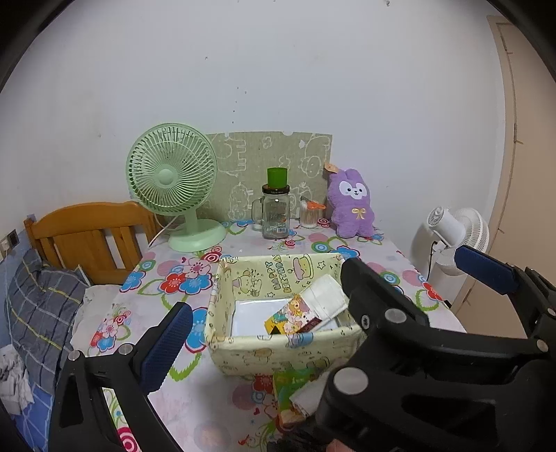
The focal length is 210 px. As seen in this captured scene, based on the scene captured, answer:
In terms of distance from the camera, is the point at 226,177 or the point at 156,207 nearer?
the point at 156,207

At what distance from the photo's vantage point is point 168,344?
0.081 m

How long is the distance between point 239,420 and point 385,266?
0.446 metres

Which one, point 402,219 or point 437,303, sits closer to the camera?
point 437,303

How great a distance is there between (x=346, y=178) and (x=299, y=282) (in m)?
0.408

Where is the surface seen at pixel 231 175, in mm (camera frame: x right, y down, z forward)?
(-149, -210, 625)

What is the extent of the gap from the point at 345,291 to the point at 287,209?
1.529 ft

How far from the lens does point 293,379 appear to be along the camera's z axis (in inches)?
8.86

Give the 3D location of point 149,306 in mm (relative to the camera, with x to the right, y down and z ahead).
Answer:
(-255, 122, 347)

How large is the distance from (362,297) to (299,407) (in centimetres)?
18.8

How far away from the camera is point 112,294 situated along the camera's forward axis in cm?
46.6

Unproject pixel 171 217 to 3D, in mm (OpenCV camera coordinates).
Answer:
(-369, -88, 652)

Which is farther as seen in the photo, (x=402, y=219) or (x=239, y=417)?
(x=402, y=219)

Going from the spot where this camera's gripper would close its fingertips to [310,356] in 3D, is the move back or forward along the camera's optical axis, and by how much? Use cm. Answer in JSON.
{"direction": "forward", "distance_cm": 9.8}

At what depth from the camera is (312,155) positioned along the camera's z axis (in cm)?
62.1

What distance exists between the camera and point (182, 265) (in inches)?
18.48

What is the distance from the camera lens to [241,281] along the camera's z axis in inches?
13.45

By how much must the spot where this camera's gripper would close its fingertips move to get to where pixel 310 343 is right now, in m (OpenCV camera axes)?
(0.033, 0.072, 0.078)

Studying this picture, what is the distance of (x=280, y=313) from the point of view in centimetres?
29.9

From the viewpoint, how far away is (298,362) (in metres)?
0.230

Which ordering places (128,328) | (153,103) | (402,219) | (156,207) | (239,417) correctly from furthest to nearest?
(402,219) → (153,103) → (156,207) → (128,328) → (239,417)

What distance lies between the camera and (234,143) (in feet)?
1.893

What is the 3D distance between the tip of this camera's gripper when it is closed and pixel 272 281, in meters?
0.217

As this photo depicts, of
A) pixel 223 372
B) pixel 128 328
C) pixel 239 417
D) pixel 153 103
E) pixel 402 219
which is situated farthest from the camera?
pixel 402 219

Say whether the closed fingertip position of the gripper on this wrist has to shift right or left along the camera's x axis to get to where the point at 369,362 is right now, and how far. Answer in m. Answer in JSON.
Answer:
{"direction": "right", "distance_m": 0.024}

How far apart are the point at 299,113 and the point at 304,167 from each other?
0.171 metres

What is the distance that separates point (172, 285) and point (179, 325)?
363mm
